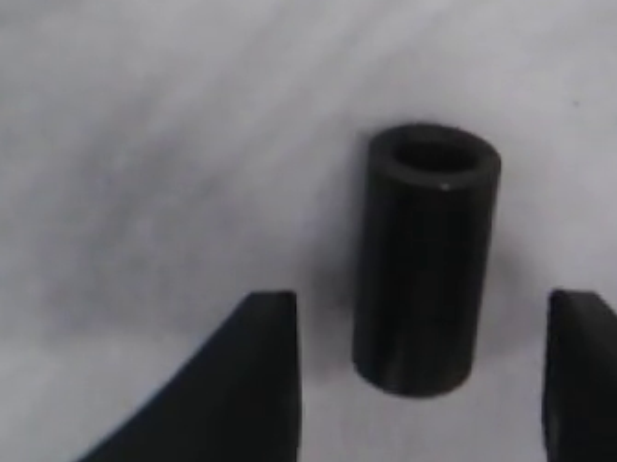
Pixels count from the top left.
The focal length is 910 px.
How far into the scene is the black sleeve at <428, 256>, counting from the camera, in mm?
roughly 113 mm
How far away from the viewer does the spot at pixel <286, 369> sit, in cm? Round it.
roughly 11 cm
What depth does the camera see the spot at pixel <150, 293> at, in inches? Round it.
roughly 5 in
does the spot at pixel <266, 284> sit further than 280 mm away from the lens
no
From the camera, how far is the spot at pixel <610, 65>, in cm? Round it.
roughly 12 cm
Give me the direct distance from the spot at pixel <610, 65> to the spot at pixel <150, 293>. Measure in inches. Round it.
roughly 3 in
